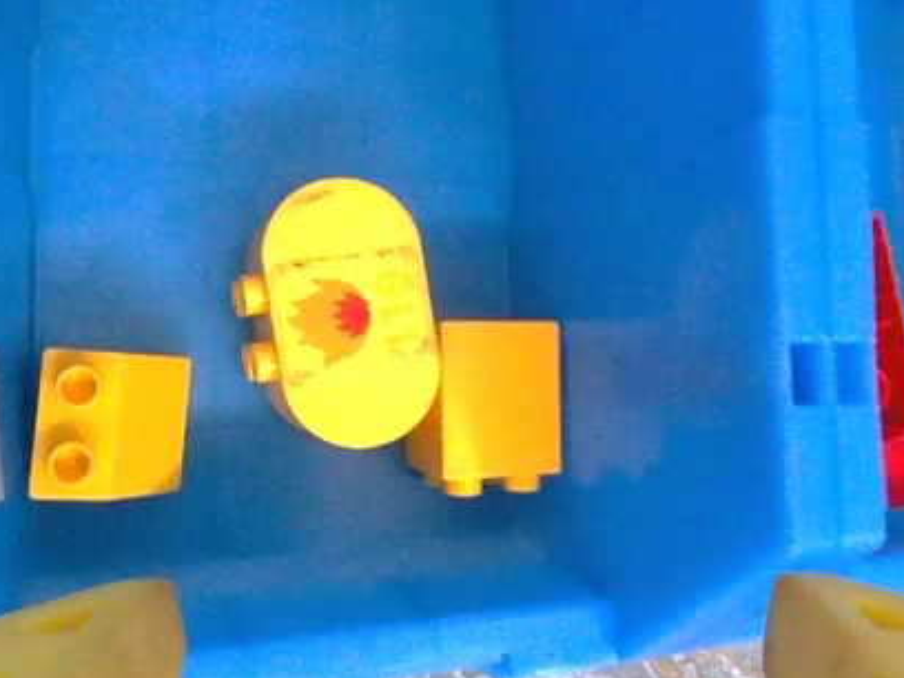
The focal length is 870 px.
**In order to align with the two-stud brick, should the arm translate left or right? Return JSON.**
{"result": "left"}

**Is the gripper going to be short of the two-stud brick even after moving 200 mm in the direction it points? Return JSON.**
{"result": false}

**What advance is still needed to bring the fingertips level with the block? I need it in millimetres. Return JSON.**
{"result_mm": 114}

